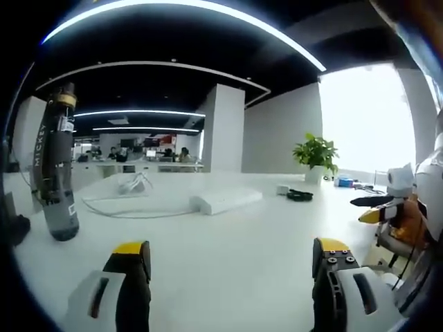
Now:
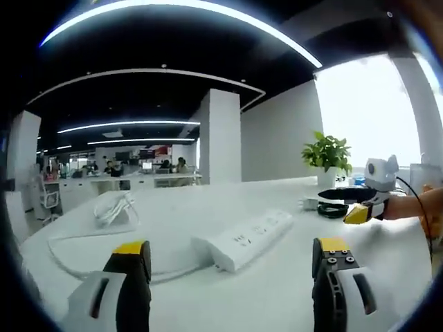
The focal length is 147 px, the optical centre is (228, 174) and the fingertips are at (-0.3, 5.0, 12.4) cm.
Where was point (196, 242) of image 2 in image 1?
[193, 198]
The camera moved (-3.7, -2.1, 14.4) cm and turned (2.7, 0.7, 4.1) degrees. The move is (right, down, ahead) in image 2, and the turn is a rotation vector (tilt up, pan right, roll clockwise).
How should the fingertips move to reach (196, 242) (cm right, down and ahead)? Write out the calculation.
Same point in image 1: (193, 198)
Lens distortion: too large to triangulate
Estimated depth ≈ 20.6 cm
Right of the camera ≈ -4.8 cm
Down from the camera ≈ 10.5 cm
Offset = (right, down, depth) - fingertips = (-4.8, 10.5, 20.6) - (-0.3, 5.0, 12.4) = (-4.5, 5.5, 8.2) cm
Between the fingers? no
